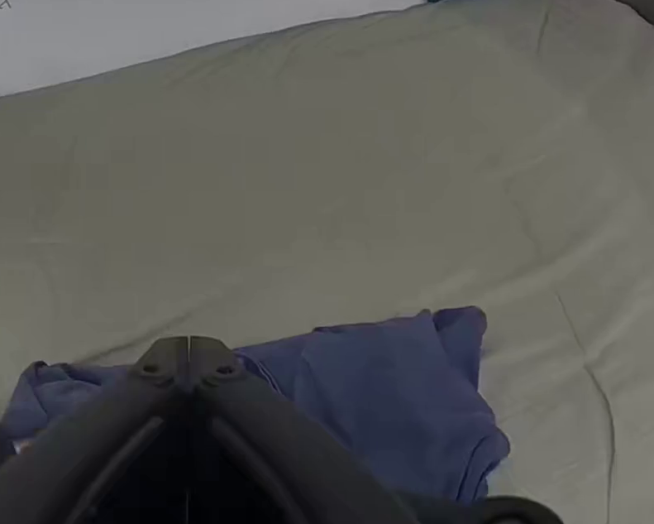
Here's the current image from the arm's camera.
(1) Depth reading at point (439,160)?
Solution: The camera is 59.0cm from point (439,160).
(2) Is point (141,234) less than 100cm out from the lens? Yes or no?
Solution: Yes
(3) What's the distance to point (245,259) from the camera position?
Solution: About 50.7cm from the camera.
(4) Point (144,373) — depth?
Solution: Depth: 9.0cm.
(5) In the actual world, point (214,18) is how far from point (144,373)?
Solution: I get 124.0cm.
